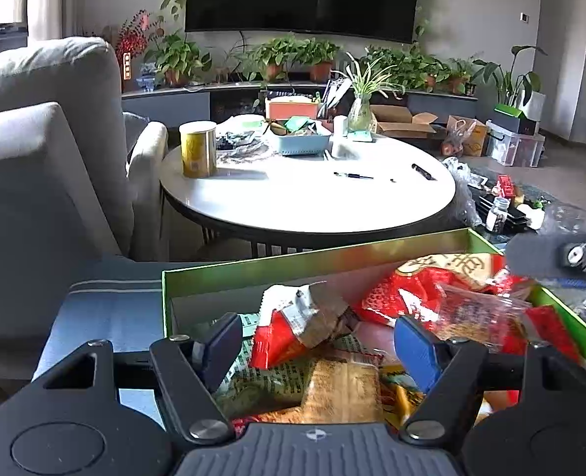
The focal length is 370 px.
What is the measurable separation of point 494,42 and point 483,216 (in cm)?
250.9

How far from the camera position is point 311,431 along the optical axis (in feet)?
0.198

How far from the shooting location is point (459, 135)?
227.8 centimetres

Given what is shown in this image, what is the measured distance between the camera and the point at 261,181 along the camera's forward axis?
2.570 ft

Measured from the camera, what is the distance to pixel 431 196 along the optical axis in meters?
0.755

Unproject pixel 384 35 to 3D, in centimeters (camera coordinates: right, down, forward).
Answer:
(60.4, -137.6, 220.8)

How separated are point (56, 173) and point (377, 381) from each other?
32.4 centimetres

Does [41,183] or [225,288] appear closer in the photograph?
[225,288]

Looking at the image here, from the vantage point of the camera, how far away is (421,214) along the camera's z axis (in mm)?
680

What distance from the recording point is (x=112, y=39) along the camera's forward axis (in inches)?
71.08

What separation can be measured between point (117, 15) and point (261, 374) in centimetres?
231.8

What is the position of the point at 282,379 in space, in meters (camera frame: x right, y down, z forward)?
(-0.007, 0.081, 0.204)

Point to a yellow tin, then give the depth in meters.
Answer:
(198, 149), 0.768 meters

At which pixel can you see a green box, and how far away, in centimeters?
[316, 258], 27.3 centimeters

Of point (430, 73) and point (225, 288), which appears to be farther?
point (430, 73)

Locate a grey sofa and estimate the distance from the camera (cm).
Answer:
(14,181), 27.9 cm

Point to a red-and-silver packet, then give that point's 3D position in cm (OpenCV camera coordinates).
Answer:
(301,319), at (0.4, 4.3, 19.4)

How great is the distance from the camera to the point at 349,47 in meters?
2.216

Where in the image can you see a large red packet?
[420,295]

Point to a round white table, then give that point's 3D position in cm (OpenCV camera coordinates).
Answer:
[306, 196], at (2.7, -8.2, 73.0)

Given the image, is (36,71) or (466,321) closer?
(466,321)

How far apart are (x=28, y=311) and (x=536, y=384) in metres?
0.649

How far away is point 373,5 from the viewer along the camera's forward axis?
2.079 meters
